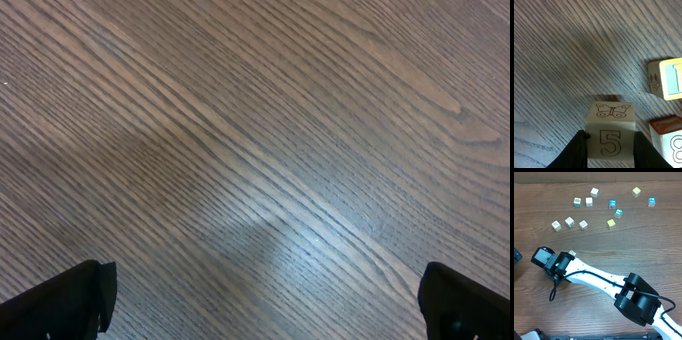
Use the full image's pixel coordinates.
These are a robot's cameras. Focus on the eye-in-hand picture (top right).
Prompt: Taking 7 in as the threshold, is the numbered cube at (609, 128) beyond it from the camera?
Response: no

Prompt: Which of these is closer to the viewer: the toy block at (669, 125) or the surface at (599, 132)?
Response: the surface at (599, 132)

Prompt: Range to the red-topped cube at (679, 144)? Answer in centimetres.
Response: 10.9 cm

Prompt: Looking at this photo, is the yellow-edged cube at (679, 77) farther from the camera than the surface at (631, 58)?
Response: no

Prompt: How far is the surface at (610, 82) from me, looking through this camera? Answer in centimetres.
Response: 13.7 cm

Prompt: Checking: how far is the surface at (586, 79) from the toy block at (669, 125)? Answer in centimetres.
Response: 8.1 cm

